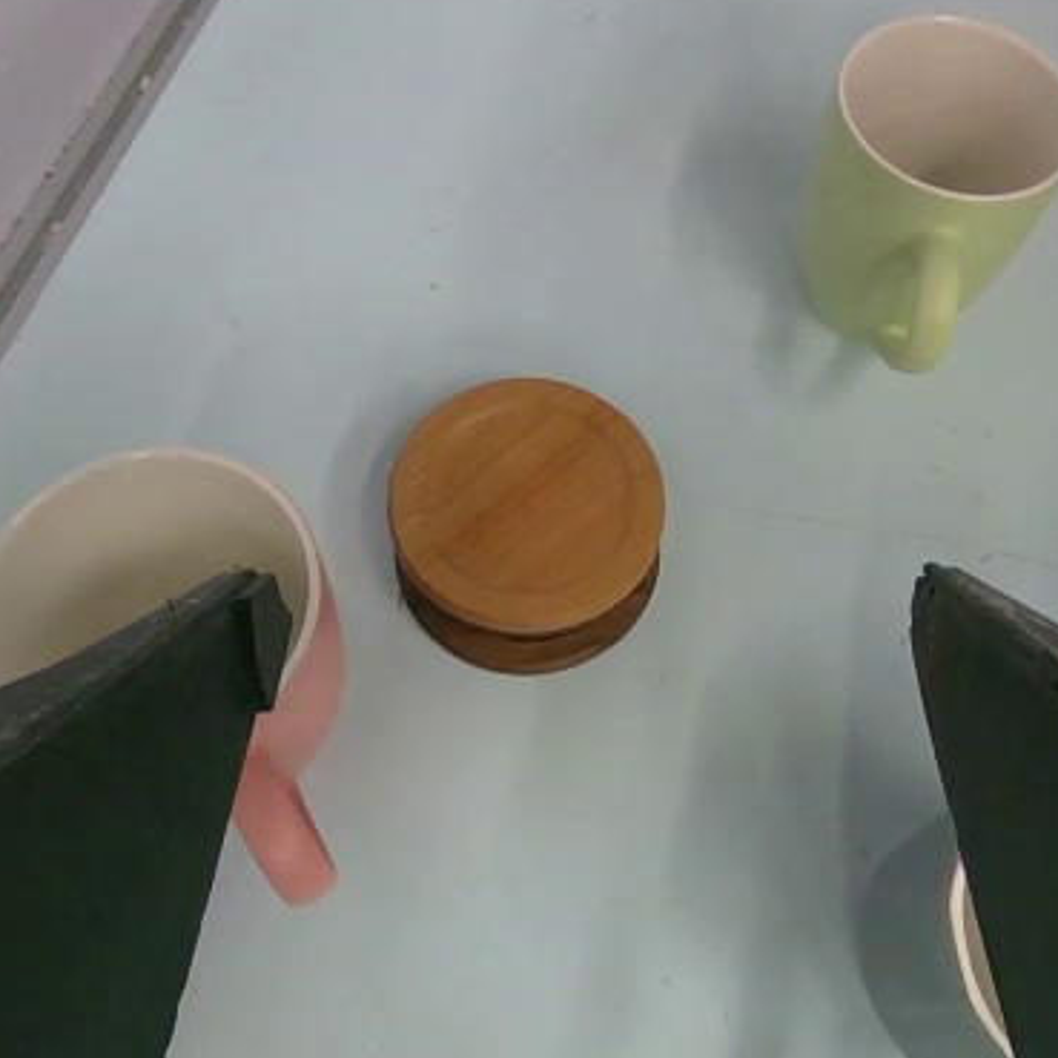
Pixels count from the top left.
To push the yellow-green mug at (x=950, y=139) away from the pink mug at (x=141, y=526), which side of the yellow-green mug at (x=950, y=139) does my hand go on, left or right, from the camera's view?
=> Left
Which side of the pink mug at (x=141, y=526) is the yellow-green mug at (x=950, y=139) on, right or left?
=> Right
